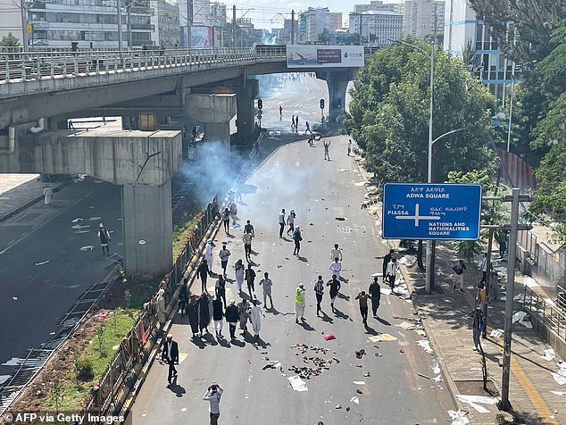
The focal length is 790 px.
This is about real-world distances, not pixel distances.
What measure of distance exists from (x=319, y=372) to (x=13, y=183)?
3407cm

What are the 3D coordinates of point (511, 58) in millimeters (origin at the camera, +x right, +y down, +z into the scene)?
(17537, -11840, 60688)

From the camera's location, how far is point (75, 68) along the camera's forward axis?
94.5 ft

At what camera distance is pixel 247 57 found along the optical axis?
7250cm

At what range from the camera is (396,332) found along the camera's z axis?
21391 mm

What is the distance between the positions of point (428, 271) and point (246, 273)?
574 cm

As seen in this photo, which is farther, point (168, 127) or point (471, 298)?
point (168, 127)

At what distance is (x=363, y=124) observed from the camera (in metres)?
42.3

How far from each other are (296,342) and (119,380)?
5.28 m

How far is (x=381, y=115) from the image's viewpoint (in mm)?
30516

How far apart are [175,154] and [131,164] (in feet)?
5.32

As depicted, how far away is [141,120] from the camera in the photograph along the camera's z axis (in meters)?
28.1

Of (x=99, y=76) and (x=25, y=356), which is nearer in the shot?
(x=25, y=356)

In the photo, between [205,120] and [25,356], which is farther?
[205,120]

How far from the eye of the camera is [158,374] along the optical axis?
59.9ft

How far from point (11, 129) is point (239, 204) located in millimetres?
16115

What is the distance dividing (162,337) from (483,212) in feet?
36.0

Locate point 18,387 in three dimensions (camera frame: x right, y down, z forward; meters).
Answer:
(-5.89, 3.88, 17.56)

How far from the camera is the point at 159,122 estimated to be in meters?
54.6

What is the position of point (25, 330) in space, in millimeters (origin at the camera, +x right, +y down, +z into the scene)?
(-7066, 3245, 21656)

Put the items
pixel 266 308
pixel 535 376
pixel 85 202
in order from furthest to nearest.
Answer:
pixel 85 202 > pixel 266 308 > pixel 535 376

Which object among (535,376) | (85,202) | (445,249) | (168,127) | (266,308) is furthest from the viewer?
(168,127)

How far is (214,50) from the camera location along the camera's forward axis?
201 feet
